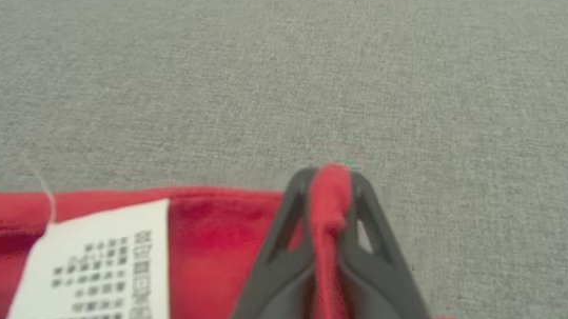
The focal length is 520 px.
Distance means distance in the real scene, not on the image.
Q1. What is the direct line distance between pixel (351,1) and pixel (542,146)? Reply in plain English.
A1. Measured in 3D, the distance from pixel (351,1) to pixel (542,146) is 149 mm.

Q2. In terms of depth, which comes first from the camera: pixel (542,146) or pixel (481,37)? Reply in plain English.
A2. Of pixel (542,146) and pixel (481,37), the lower depth value goes to pixel (542,146).

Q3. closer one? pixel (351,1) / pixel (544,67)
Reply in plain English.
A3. Comparing pixel (351,1) with pixel (544,67), the nearer to the camera is pixel (544,67).

